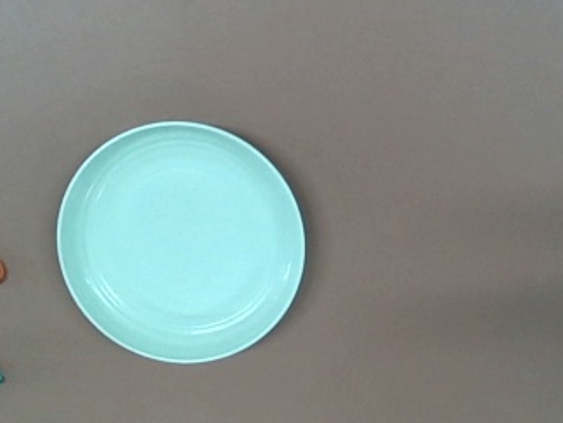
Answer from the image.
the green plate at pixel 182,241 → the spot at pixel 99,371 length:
14 cm
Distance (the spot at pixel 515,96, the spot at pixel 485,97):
2 cm
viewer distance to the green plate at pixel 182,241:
55 cm
